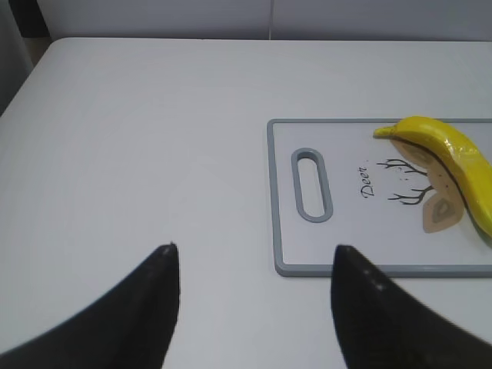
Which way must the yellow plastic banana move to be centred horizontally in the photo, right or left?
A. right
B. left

B

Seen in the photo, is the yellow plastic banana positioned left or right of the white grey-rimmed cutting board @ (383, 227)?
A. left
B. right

B

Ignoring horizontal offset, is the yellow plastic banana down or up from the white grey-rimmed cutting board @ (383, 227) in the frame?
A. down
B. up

B

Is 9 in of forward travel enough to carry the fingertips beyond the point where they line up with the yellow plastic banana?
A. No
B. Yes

A

